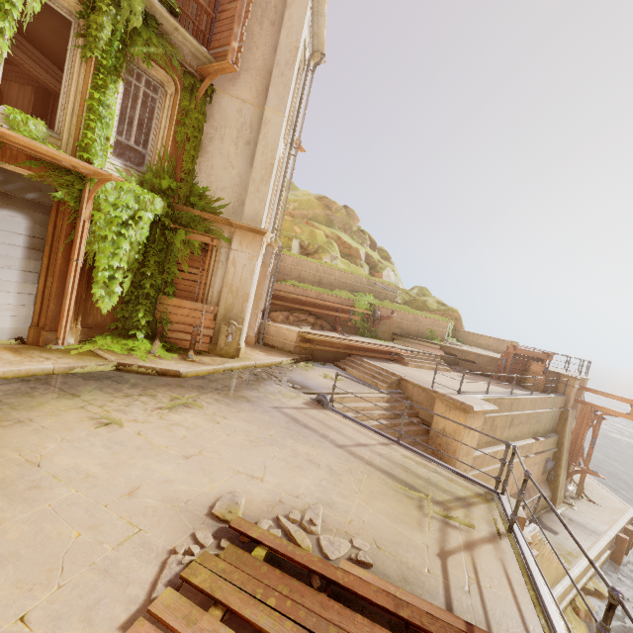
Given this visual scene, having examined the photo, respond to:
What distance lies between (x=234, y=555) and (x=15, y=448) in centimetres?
344

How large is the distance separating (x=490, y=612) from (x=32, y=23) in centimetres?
1604

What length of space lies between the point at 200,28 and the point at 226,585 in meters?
12.9

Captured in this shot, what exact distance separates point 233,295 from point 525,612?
979 cm

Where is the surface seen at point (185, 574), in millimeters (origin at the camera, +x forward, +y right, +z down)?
(2939, -1217, 2393)

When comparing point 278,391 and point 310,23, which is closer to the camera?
point 278,391

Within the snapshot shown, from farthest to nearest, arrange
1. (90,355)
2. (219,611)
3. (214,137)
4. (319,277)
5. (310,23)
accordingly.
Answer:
(319,277), (310,23), (214,137), (90,355), (219,611)

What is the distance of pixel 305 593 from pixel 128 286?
8919 millimetres

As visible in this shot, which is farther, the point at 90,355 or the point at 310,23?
the point at 310,23

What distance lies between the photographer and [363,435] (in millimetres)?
7309

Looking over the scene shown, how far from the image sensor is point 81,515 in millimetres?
3453

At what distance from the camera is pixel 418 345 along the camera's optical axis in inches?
722

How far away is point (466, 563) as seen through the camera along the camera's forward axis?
404 cm

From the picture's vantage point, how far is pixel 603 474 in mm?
30562

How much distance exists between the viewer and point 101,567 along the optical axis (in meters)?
2.95

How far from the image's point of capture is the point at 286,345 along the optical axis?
46.0 feet

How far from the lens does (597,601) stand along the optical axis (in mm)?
13188

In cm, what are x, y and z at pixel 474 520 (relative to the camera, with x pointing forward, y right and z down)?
(499, 249, 322)

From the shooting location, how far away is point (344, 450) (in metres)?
6.37

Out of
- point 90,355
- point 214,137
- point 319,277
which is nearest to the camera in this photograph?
point 90,355

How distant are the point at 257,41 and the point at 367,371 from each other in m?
12.3

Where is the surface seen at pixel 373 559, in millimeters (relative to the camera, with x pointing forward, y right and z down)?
(3768, 677, 2890)

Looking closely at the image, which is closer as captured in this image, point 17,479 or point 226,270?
point 17,479
